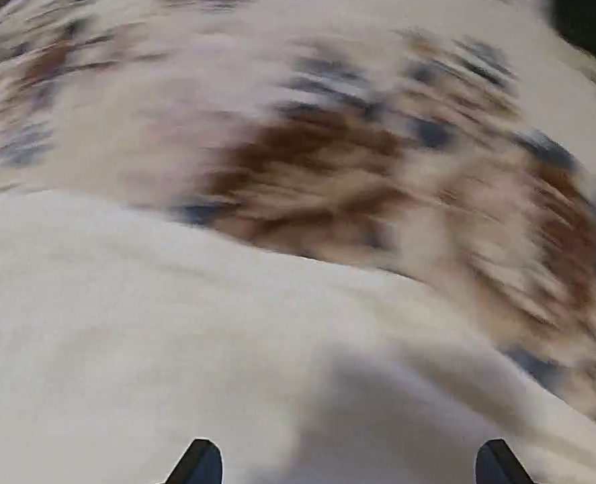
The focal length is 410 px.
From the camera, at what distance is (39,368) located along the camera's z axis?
23.2 cm

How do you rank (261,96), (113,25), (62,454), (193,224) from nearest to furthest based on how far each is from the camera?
(62,454) → (193,224) → (261,96) → (113,25)

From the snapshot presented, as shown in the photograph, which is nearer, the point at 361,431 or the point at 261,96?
the point at 361,431

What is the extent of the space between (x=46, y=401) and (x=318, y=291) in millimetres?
197

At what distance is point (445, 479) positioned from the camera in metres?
0.200

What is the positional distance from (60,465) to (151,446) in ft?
0.223

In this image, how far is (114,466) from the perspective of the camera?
0.202 metres

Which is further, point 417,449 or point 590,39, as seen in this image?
point 590,39

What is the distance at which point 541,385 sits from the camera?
225 millimetres

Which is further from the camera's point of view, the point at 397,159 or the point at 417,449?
the point at 397,159

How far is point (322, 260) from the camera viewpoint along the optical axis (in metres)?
0.273

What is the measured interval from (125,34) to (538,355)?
53.2cm

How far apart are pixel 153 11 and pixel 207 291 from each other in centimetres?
40.8

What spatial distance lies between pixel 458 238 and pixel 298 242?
0.113 meters

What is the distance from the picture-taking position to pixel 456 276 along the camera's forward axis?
0.874ft

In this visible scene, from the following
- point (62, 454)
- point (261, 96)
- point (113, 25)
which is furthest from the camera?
point (113, 25)

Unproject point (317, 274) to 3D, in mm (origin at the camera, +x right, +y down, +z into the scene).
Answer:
(13, 21, 266)

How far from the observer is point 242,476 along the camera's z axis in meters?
0.203

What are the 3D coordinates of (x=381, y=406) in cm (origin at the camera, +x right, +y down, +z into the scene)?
(4.9, 9.6, 22.5)

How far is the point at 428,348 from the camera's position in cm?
23.8

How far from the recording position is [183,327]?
9.74 inches

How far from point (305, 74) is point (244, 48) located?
0.077 metres

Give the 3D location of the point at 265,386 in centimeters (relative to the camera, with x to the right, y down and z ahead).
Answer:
(-2.0, 8.3, 23.0)
